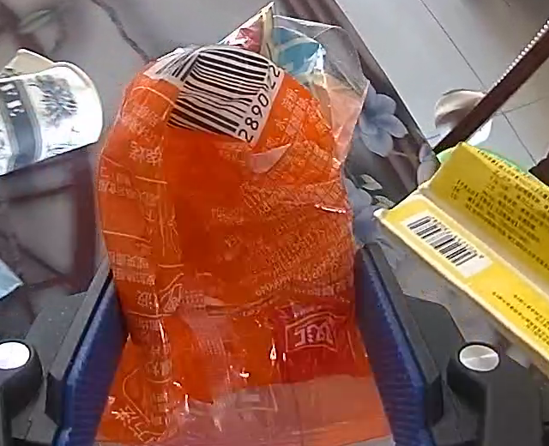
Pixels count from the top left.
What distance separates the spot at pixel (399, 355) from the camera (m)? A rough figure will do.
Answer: 0.09
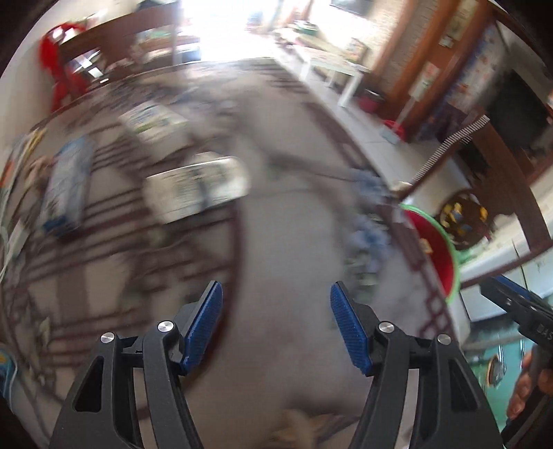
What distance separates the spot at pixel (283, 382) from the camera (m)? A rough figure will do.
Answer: 0.16
